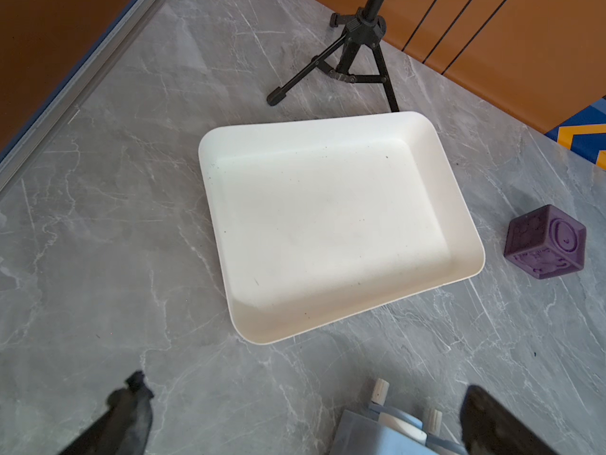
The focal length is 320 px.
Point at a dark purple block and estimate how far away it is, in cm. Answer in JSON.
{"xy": [546, 237], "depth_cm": 36.0}
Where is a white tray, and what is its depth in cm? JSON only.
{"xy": [342, 223], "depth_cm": 35.0}
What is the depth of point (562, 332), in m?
0.391
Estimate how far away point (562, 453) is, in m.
0.339
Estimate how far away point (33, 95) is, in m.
0.331
